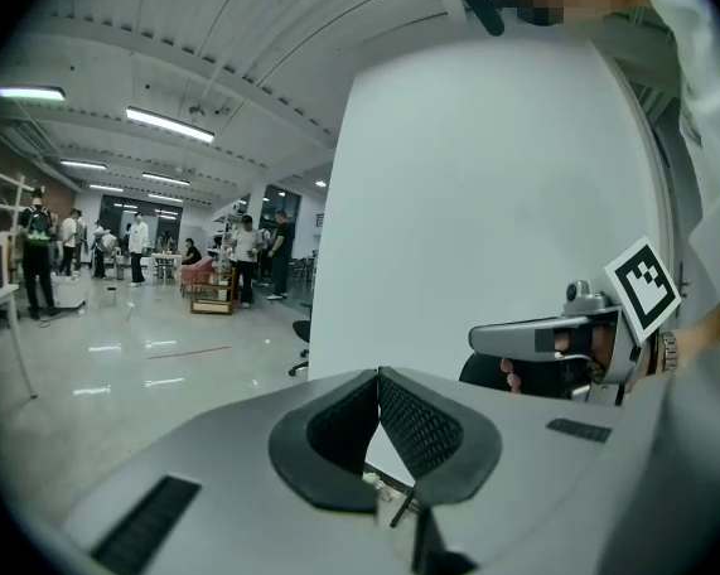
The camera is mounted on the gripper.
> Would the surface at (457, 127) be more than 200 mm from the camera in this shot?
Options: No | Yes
Yes
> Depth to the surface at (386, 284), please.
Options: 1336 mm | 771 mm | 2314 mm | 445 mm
771 mm
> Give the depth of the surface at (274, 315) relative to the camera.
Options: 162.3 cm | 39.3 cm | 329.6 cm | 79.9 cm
329.6 cm
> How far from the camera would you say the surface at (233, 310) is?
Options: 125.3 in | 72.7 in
125.3 in
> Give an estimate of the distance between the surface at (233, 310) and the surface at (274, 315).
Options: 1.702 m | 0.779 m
0.779 m
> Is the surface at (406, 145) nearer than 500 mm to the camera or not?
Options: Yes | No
No
